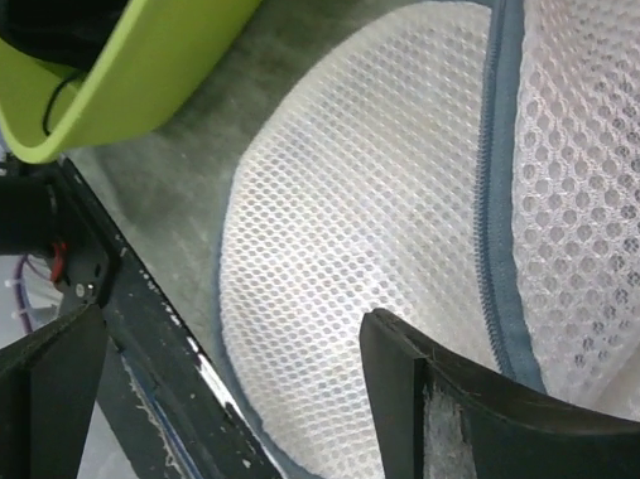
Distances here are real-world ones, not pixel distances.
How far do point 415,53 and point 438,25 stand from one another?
0.011 m

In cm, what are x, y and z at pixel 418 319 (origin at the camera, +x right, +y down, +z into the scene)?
(3.0, 2.5, 17.6)

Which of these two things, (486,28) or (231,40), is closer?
(486,28)

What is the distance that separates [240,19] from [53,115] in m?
0.143

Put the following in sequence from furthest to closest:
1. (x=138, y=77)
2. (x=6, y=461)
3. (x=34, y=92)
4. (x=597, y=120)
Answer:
1. (x=34, y=92)
2. (x=138, y=77)
3. (x=597, y=120)
4. (x=6, y=461)

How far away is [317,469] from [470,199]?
4.17 inches

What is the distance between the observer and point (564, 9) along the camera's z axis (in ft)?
0.422

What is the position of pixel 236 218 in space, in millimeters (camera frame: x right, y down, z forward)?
(-35, -9, 227)

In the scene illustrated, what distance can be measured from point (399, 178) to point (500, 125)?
69 mm

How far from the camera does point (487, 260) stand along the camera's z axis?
11.8 cm

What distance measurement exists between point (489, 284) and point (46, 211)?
36.8 cm

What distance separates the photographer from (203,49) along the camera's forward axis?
0.887 ft

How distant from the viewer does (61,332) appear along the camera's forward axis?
0.374ft

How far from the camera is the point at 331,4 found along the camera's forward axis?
25.3 centimetres

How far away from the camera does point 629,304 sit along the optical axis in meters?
0.111

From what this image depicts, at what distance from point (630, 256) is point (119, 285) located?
0.332 meters

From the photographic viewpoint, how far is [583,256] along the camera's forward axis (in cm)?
11.2

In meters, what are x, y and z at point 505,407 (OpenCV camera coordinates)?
(0.026, 0.024, 0.080)

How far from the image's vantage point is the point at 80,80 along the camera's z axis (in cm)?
35.5

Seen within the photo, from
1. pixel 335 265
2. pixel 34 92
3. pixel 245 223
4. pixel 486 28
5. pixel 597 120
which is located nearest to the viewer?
pixel 597 120

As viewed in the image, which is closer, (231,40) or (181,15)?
(181,15)

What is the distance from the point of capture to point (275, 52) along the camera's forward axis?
0.275 meters

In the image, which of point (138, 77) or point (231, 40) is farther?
point (231, 40)
